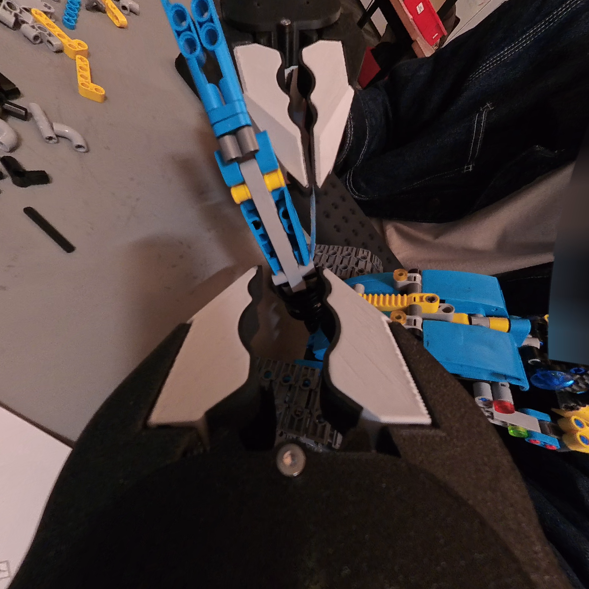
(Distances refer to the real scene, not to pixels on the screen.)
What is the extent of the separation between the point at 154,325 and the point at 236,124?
0.13 m

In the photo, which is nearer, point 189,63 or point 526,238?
point 189,63

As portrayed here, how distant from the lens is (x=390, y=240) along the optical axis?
45.0 cm

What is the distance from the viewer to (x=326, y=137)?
0.12 metres

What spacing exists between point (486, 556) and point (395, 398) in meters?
0.03

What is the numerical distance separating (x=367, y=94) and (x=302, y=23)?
0.860ft

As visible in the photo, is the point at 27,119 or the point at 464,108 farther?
the point at 464,108

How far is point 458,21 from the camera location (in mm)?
3039

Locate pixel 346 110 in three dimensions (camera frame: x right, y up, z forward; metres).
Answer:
(0.027, 0.096, 0.134)

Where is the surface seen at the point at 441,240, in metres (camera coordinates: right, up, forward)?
(0.221, 0.080, 0.386)

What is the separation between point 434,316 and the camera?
0.14 metres

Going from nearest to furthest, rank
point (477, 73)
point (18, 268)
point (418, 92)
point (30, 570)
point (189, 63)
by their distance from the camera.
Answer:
point (30, 570), point (189, 63), point (18, 268), point (477, 73), point (418, 92)

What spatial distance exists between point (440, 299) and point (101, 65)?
315 mm

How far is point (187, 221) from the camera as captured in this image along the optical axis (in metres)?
0.21

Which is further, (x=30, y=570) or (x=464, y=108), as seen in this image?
(x=464, y=108)

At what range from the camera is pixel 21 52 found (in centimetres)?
17.5

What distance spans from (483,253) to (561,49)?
20.6 centimetres

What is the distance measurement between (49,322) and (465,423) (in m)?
0.19

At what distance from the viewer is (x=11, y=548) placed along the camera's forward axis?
0.10 metres

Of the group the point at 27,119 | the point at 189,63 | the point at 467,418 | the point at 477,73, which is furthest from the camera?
the point at 477,73

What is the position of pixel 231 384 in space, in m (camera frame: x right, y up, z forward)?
(-0.017, -0.025, 0.071)

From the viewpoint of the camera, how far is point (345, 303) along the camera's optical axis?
10.3cm

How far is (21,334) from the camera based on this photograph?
13.0cm
